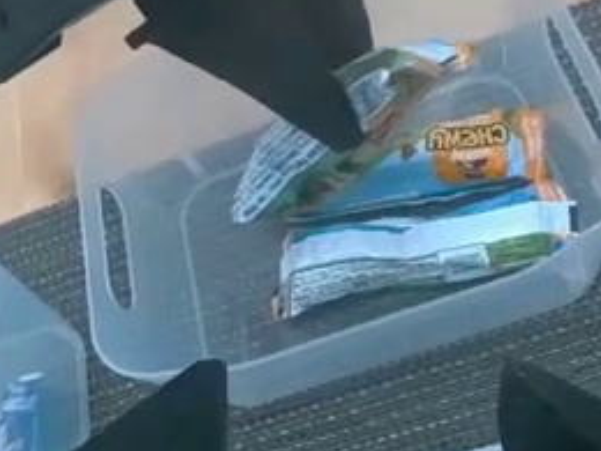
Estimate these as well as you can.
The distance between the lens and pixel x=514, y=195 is 12.2 inches.
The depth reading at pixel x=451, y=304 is 10.5 inches.
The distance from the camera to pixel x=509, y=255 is 11.7 inches.
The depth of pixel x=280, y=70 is 9.8 inches.
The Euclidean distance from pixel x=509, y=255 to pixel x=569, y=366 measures 2.0 inches.
